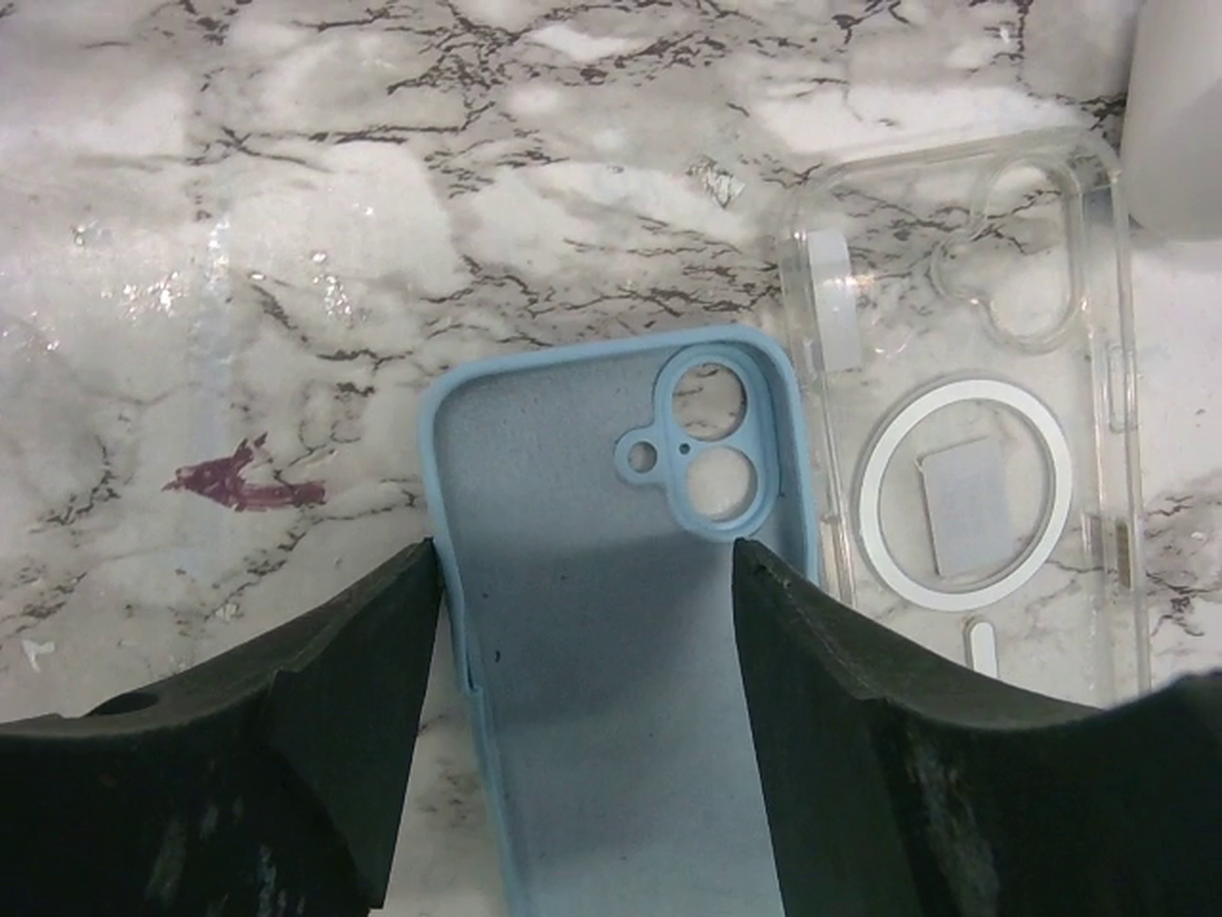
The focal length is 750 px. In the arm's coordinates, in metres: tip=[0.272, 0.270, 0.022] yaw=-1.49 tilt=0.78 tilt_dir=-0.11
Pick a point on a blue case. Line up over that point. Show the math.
Blue case: at (587, 572)
Where the gripper would land: (582, 552)
Error right in the picture ≈ 0.002 m
Error up in the picture ≈ -0.004 m
Picture right, in the arm's axes = (cos(yaw), sin(yaw)) = (cos(-1.49), sin(-1.49)) = (0.081, -0.997)
Picture up, in the arm's axes = (-sin(yaw), cos(yaw)) = (0.997, 0.081)
Move = error right · picture right + error up · picture up = 0.002 · (0.081, -0.997) + (-0.004) · (0.997, 0.081) = (-0.004, -0.002) m
New position = tip + move = (0.272, 0.270) + (-0.004, -0.002) = (0.268, 0.268) m
Length of the move = √((-0.004)² + (-0.002)²) = 0.004 m
Lined up before moving (within 0.02 m)? 0.004 < 0.02, so yes
